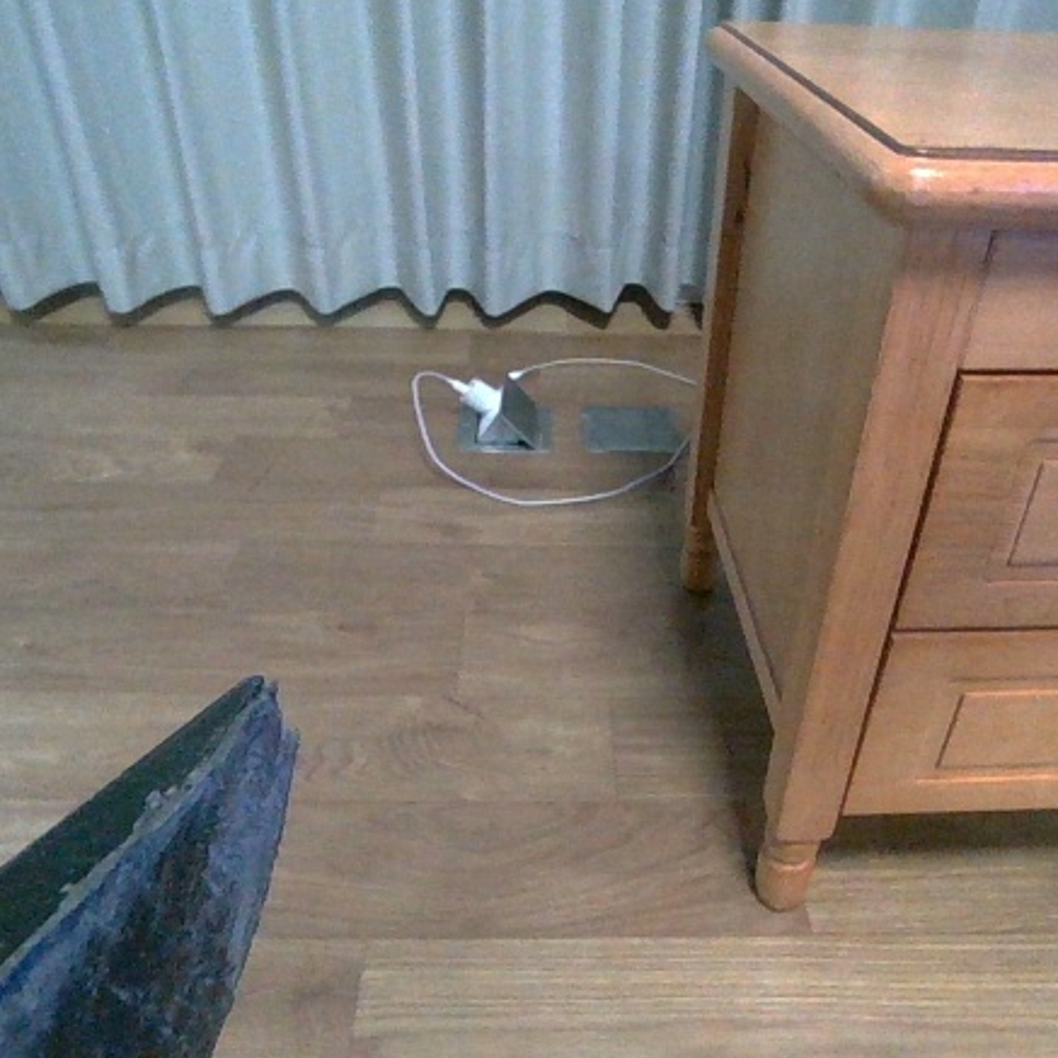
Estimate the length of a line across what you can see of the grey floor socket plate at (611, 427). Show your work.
Real size ~ 12.1 cm
Opposite edges: (582, 430), (676, 430)
Size in pixels = 676 - 582 = 94 px
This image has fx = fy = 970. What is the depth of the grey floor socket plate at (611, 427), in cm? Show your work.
Distance = focal length * real size / size in pixels = 970 * 12.1 / 94 = 124.9 cm
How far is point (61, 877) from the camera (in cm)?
6.9
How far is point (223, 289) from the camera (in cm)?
145.0
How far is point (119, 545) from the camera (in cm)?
100.5
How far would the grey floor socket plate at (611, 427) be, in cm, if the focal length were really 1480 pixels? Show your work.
Distance = focal length * real size / size in pixels = 1480 * 12.1 / 94 = 190.5 cm
